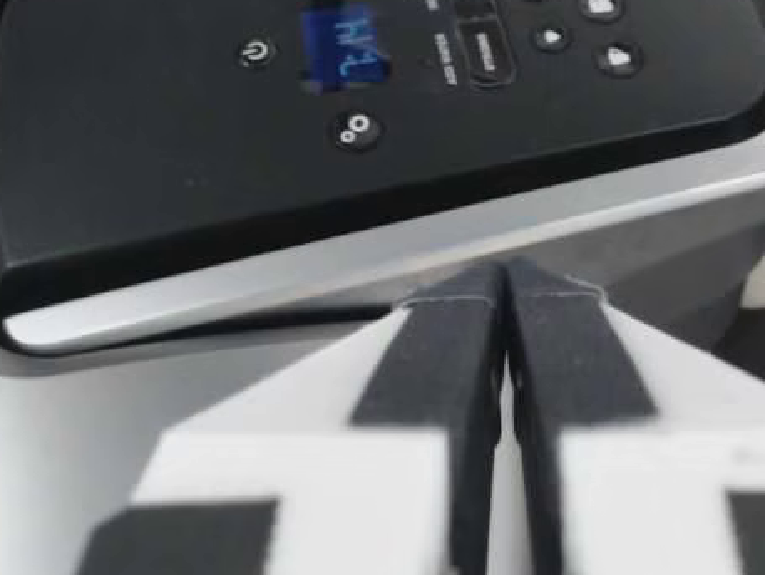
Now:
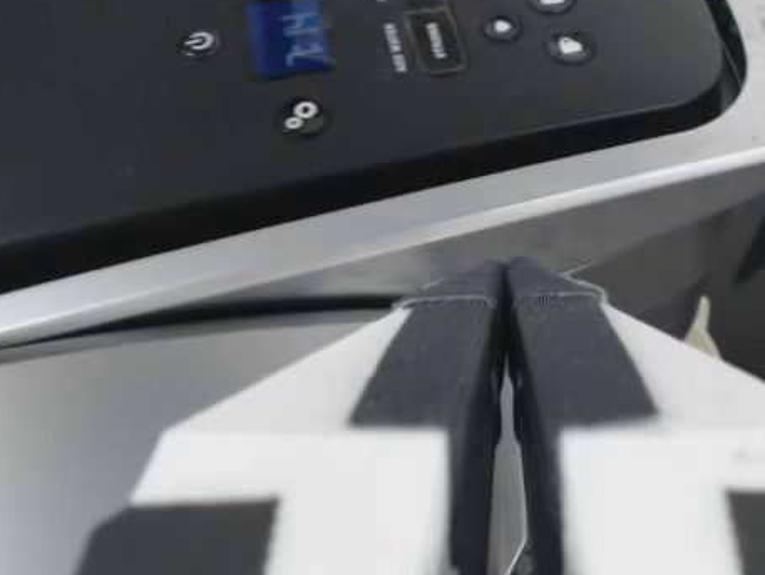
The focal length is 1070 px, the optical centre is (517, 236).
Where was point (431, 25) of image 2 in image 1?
[481, 36]
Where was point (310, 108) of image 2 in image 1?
[363, 121]
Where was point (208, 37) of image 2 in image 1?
[264, 47]
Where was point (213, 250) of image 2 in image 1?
[269, 263]
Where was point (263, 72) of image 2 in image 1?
[317, 83]
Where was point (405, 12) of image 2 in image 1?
[456, 21]
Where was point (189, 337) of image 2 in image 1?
[247, 348]
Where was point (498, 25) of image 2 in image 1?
[547, 36]
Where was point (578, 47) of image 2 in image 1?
[626, 59]
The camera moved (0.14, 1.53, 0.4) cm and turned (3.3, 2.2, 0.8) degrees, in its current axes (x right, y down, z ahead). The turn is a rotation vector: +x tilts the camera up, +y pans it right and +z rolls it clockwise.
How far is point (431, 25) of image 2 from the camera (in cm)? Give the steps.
In image 1: (481, 36)
Lens distortion: small
Corrected for the turn = (481, 36) rotated by (-3.3, -2.2, -0.8) degrees = (438, 100)
Shift in y = 100 - 25 = 75 px
Pixels from centre = 100 - 236 = -136 px
Depth = (focal length × move down - pixels from centre × move ahead) / shift = (1070 × 1.53 - (-136) × 0.4) / 75 = (1637.1 - (-54.4)) / 75 = 1691.5 / 75 = 22.6 cm
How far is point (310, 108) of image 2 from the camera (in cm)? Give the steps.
In image 1: (363, 121)
Lens distortion: small
Corrected for the turn = (363, 121) rotated by (-3.3, -2.2, -0.8) degrees = (320, 185)
Shift in y = 185 - 108 = 77 px
Pixels from centre = 185 - 236 = -51 px
Depth = (focal length × move down - pixels from centre × move ahead) / shift = (1070 × 1.53 - (-51) × 0.4) / 77 = (1637.1 - (-20.4)) / 77 = 1657.5 / 77 = 21.5 cm
